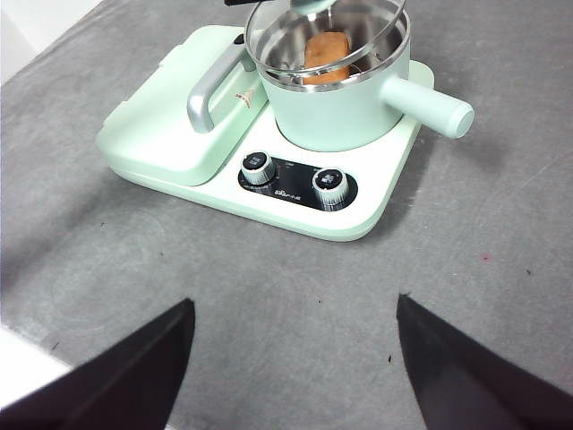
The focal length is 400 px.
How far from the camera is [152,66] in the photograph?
0.73 m

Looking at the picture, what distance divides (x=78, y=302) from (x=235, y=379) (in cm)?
21.7

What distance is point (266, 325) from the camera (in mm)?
392

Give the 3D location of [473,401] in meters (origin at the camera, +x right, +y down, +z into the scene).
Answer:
(0.035, 0.036, 0.078)

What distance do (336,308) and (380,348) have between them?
0.06 metres

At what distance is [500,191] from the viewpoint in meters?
0.42

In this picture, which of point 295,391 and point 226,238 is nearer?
point 295,391

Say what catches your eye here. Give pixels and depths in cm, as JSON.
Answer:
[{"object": "potato", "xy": [326, 50], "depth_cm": 39.7}, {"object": "grey table", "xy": [501, 296], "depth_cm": 35.8}]

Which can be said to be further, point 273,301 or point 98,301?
point 98,301

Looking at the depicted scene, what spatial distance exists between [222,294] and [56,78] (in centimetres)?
62.8

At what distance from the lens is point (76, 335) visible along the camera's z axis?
43.3 centimetres

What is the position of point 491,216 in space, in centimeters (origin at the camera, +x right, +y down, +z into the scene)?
(19.8, 0.3, 40.7)

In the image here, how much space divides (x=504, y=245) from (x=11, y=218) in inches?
24.64

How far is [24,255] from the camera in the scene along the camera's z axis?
1.708 ft

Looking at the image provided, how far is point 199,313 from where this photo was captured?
1.366 feet

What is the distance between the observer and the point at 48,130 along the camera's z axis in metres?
0.68

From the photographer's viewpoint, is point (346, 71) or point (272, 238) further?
point (272, 238)

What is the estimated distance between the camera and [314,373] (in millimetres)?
356
